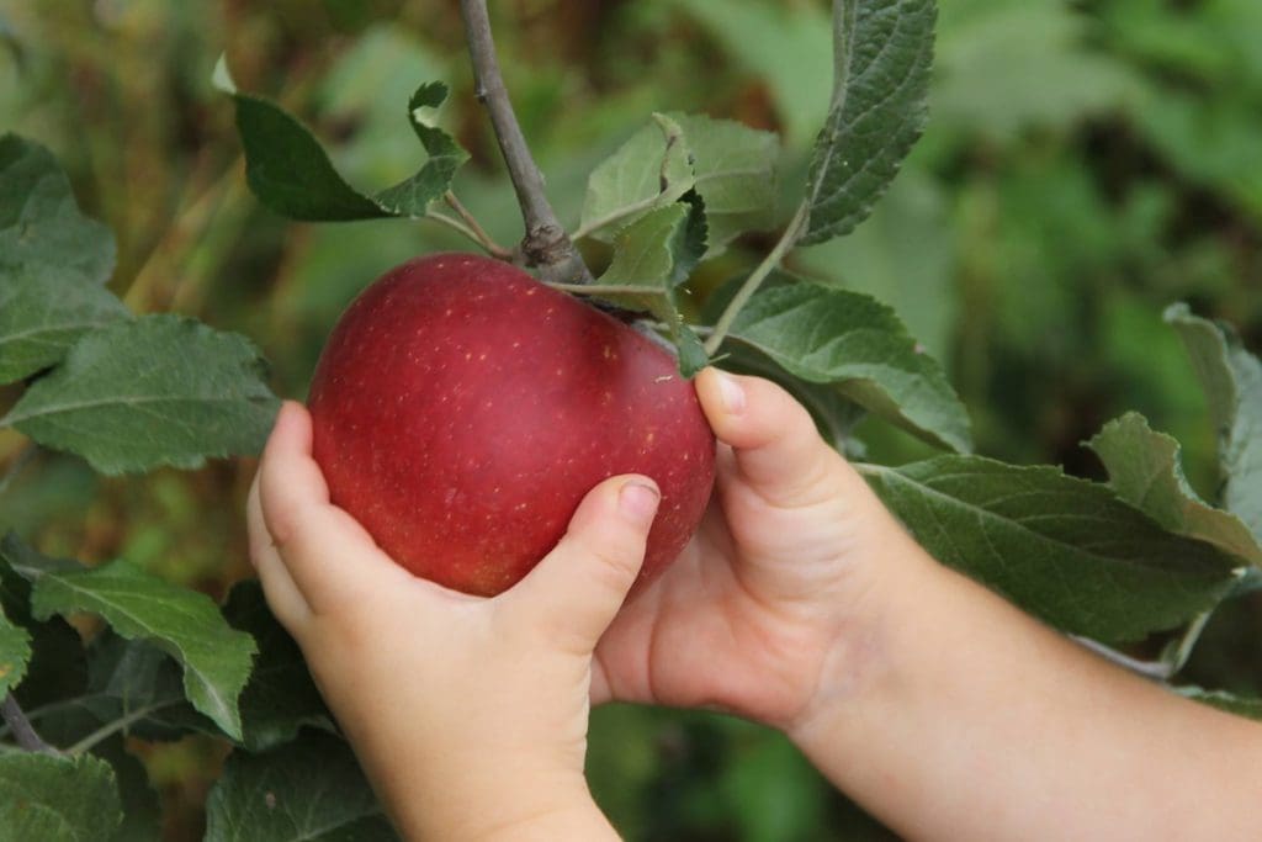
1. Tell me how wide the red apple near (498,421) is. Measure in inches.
2.8 inches
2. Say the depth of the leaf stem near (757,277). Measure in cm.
38.5 centimetres
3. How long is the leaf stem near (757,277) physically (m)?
0.034 metres
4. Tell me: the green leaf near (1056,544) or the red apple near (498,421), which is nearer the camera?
The red apple
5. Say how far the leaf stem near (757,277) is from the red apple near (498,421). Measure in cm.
6.0 centimetres
